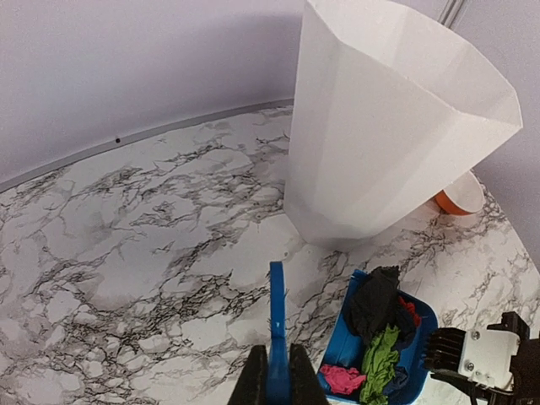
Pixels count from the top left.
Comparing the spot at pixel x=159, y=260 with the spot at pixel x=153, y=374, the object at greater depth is the spot at pixel x=159, y=260.
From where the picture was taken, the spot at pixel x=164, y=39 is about 355 millimetres away.
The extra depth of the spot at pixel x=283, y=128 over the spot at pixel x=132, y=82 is 128 millimetres.
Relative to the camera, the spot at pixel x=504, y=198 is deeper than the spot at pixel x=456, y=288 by 158 millimetres.
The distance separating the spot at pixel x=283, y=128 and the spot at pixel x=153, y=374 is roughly 451 millimetres.
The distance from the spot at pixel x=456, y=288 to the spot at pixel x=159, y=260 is 464 millimetres.
